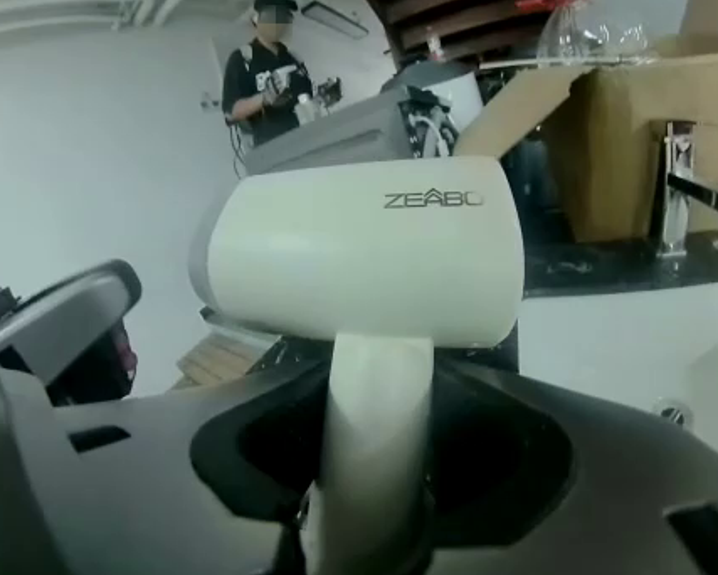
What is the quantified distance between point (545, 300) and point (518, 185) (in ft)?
3.800

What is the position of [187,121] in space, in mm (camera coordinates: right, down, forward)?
(-1321, -1158, 1464)

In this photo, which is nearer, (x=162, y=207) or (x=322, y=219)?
(x=322, y=219)

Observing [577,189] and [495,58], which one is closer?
[577,189]

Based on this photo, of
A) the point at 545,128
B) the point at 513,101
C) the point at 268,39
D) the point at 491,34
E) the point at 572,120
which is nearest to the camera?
the point at 572,120

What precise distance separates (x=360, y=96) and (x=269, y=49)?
2421mm

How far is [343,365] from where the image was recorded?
0.089m

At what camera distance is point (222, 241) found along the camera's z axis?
0.095 m

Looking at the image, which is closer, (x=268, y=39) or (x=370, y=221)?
(x=370, y=221)

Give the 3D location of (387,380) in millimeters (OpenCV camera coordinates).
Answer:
(9, 31, 84)

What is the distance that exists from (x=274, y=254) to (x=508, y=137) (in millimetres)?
348

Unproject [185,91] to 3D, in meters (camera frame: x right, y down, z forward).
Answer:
(-1.370, -1.397, 1.385)

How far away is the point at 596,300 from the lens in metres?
0.230

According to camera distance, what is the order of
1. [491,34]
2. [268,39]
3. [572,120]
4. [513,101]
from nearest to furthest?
[572,120] → [513,101] → [268,39] → [491,34]

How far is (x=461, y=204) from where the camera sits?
0.072 meters

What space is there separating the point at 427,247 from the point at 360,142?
1.677 feet

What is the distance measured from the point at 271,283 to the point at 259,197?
0.035m

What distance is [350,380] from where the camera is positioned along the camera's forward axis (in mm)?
87

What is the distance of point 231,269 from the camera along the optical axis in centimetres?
9.4

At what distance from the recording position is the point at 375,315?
3.32 inches

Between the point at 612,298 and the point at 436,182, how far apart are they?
0.306 metres

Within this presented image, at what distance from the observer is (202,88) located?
1.480 m

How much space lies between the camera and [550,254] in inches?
12.03
